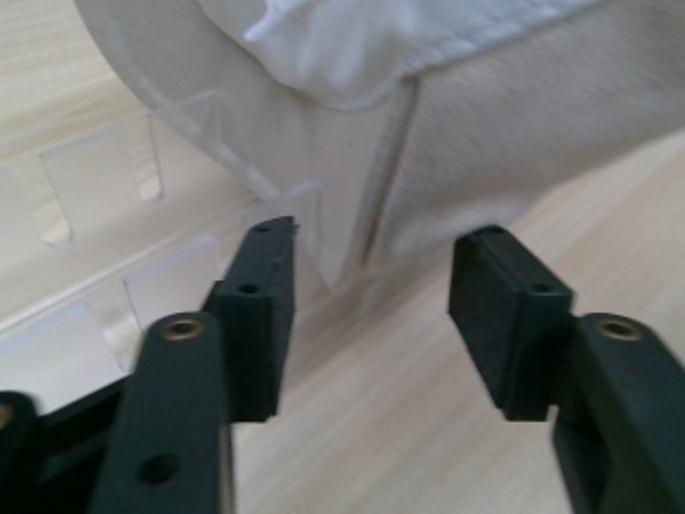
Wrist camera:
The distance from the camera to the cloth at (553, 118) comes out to 4.0 inches.
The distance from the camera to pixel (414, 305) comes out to 8.3 inches.
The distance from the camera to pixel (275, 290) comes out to 3.2 inches.
